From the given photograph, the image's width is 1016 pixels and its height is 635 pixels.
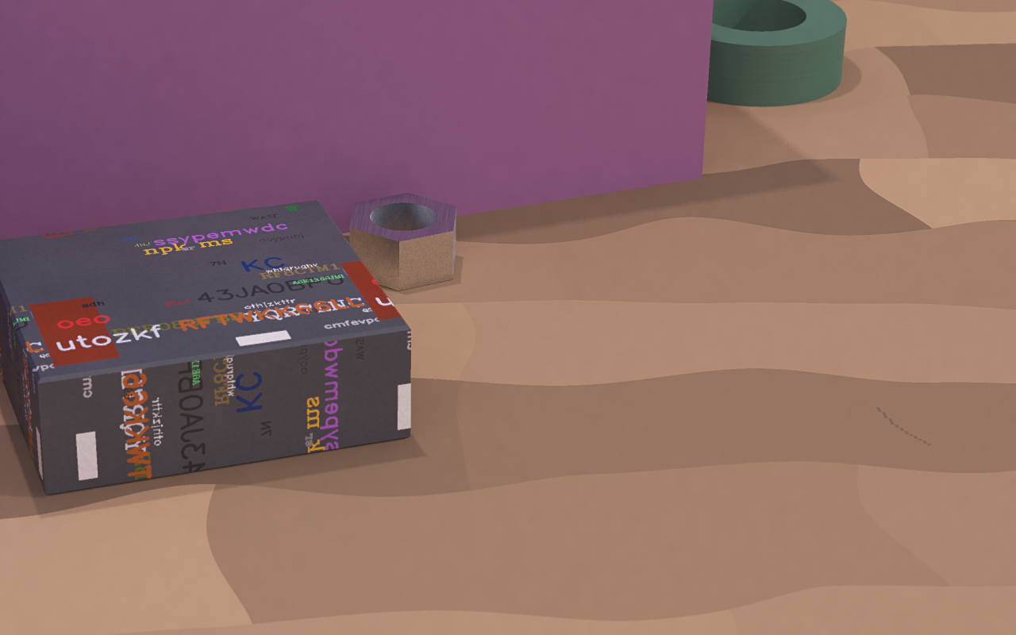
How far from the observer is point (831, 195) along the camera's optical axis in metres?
0.655

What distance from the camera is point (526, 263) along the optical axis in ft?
2.009

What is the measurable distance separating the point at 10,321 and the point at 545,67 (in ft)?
0.566

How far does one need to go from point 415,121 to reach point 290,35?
43mm

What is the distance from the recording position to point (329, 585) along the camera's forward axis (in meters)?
0.479

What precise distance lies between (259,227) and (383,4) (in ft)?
0.247

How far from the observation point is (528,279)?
60.5cm

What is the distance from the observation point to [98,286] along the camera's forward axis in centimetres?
53.2

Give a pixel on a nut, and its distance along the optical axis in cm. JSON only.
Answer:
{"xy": [405, 240], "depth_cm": 59.1}

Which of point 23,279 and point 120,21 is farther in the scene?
point 120,21

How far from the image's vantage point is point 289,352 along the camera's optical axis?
51.1 centimetres

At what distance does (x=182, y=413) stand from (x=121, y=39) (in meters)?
0.115

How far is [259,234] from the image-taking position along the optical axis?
0.558 meters

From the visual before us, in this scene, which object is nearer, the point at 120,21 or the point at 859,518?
the point at 859,518

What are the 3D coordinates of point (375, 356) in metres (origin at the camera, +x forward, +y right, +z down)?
(0.519, -0.028, 0.008)

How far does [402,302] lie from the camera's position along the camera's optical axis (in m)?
0.591

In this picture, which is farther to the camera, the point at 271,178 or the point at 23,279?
the point at 271,178

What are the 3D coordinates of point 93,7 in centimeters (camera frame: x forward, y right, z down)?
(57.3, -9.8, -7.3)
